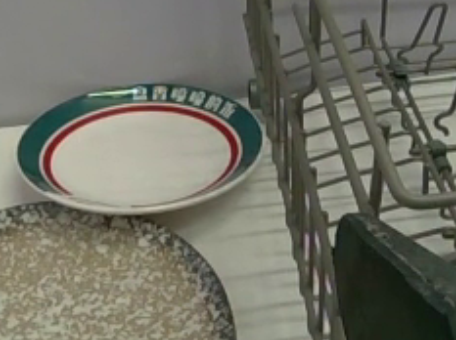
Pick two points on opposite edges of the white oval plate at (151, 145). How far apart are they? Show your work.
Physical size: about 19.5 cm
Edge pixels: (18, 149), (261, 149)
Apparent size = 261 - 18 = 243 px
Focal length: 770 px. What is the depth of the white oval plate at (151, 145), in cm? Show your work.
Depth = focal length * physical size / apparent size = 770 * 19.5 / 243 = 61.8 cm
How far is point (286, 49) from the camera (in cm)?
67.9
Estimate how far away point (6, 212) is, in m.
0.584
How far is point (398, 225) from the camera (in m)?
0.524
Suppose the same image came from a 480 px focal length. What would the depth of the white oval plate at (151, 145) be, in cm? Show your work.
Depth = focal length * physical size / apparent size = 480 * 19.5 / 243 = 38.5 cm
